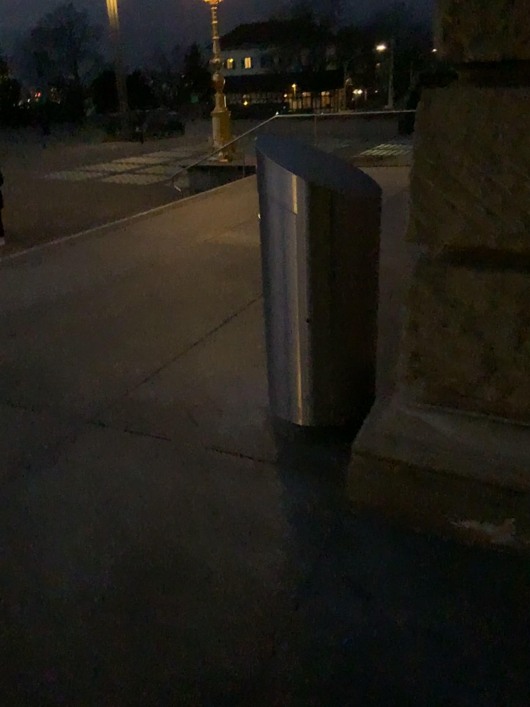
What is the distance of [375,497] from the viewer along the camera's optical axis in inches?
84.1

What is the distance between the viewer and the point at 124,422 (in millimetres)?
2824

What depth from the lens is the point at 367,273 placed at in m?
2.38

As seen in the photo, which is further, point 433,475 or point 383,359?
point 383,359

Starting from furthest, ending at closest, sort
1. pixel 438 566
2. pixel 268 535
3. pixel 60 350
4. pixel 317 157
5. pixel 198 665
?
1. pixel 60 350
2. pixel 317 157
3. pixel 268 535
4. pixel 438 566
5. pixel 198 665

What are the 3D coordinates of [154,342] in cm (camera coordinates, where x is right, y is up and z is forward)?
(-69, 2, 369)

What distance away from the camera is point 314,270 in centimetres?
229

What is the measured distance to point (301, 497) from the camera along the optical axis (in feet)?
7.42

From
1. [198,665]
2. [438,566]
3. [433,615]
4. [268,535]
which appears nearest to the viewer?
[198,665]

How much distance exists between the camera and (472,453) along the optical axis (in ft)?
6.45

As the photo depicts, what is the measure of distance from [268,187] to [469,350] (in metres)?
0.98

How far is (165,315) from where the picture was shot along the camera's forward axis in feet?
13.5

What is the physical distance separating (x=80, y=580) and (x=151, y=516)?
35cm

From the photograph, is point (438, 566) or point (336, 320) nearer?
point (438, 566)

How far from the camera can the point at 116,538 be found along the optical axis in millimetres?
2092

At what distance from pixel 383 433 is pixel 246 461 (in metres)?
0.66

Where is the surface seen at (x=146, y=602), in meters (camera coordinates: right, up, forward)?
(-0.37, -0.80, 1.83)

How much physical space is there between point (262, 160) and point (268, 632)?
5.48ft

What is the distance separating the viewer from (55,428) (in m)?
2.81

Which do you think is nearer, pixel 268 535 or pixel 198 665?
pixel 198 665

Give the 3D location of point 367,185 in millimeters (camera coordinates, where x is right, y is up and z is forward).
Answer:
(406, 632, 2311)

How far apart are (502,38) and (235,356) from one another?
2.25 meters

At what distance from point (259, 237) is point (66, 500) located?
1287mm
